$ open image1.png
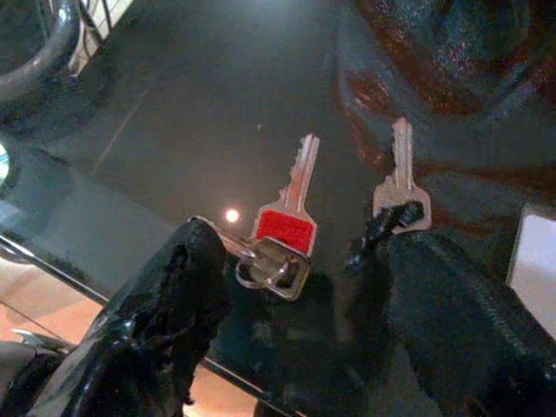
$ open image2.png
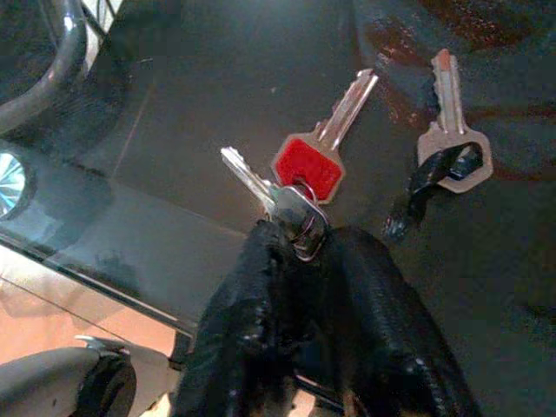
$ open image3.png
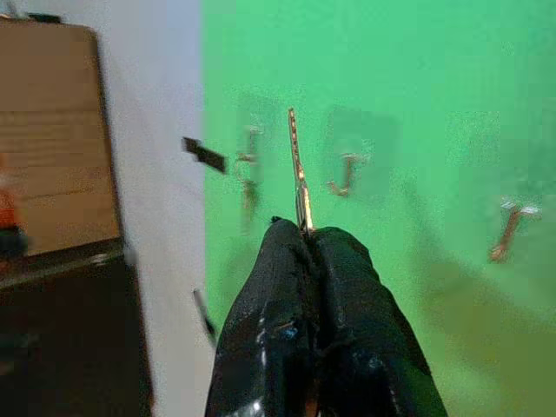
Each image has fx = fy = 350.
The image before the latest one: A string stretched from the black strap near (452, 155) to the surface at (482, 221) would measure 2.3 centimeters.
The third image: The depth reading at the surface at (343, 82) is 19.1 centimeters.
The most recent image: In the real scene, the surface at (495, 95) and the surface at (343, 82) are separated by 7.9 centimeters, point to point.
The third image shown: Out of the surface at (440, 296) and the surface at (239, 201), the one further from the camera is the surface at (239, 201).
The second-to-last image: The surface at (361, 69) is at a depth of 12.8 centimeters.
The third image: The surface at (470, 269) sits 15.4 centimeters from the camera.
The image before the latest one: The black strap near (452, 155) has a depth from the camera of 11.3 centimeters.
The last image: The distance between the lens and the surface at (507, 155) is 13.4 centimeters.
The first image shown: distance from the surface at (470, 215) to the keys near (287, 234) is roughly 7.0 centimeters
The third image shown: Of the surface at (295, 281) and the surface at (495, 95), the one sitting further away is the surface at (495, 95).
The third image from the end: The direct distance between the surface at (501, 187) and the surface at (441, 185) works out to 2.3 centimeters.
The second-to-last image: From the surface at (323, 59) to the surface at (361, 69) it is 1.5 centimeters.
